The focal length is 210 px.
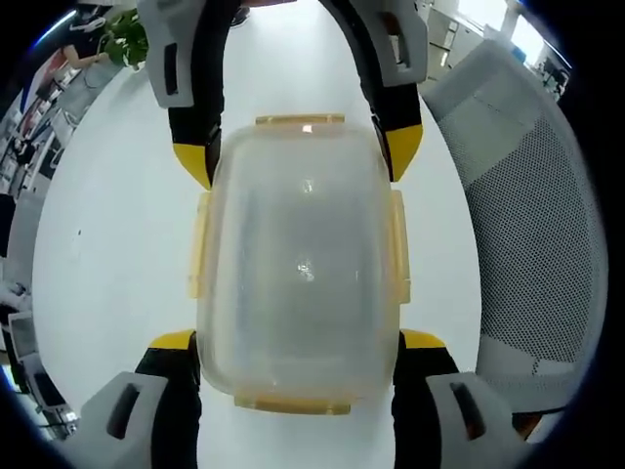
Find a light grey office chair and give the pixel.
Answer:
(532, 224)

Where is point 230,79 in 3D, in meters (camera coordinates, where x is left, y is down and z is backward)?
(0.131, -0.272, -0.263)

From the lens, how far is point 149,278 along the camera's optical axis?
0.182 metres

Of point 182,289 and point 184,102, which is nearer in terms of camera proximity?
point 184,102

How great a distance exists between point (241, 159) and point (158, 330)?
0.198 m

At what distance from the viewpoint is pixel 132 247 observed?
194 millimetres

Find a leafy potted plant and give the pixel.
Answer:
[127, 42]

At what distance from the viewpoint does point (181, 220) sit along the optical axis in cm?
19.6

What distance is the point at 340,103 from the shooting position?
22.6 cm

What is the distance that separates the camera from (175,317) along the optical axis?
0.170 metres

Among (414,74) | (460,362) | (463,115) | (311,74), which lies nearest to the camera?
(414,74)

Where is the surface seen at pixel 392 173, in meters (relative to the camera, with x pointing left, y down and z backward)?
(-0.051, -0.038, -0.112)

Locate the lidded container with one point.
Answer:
[298, 259]

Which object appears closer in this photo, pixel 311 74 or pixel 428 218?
pixel 428 218

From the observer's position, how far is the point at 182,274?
0.593 ft

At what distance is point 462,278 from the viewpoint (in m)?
0.161

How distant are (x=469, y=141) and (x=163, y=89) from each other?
332 millimetres

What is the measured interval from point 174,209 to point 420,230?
262 millimetres

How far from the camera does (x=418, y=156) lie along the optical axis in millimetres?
199

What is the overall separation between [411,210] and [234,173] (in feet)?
0.526
